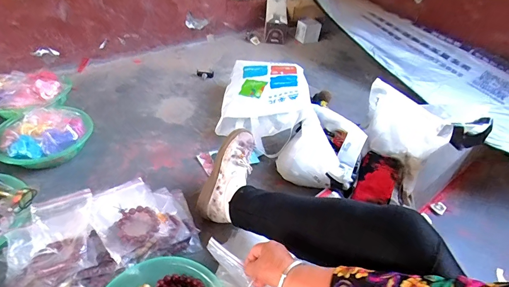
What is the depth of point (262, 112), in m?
0.992
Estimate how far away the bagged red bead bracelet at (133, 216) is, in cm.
66.2
